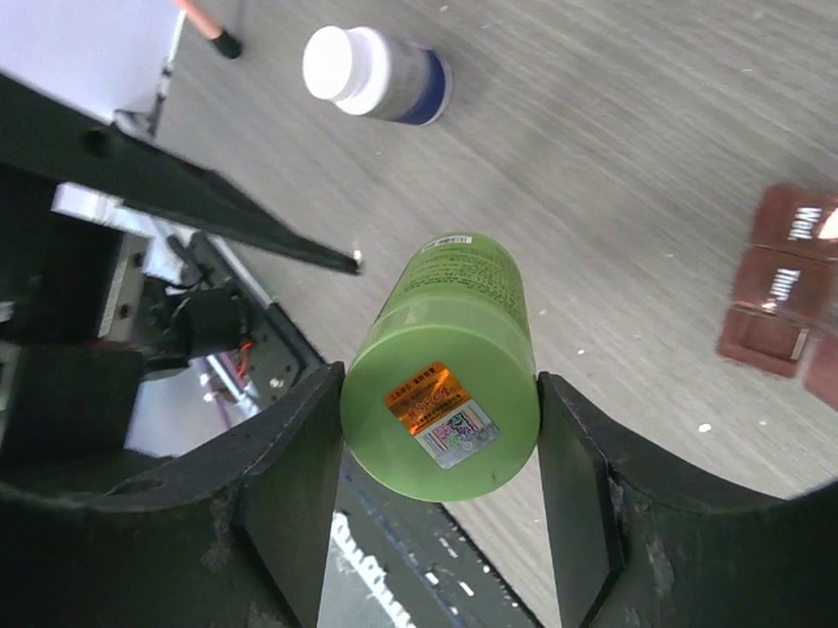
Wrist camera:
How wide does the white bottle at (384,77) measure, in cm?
4.6 cm.

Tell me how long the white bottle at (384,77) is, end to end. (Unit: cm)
9.4 cm.

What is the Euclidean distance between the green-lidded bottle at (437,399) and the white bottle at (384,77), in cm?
25.2 cm.

